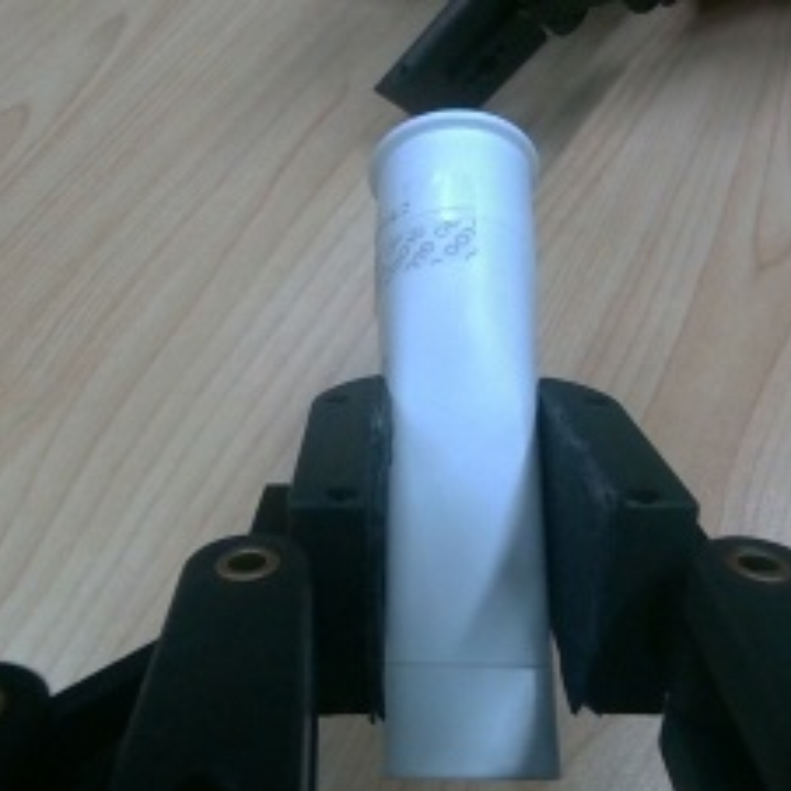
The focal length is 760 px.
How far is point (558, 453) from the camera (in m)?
0.09
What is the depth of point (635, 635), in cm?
7.7
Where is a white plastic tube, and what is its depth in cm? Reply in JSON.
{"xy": [467, 687], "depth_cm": 8.5}
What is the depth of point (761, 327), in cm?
16.8
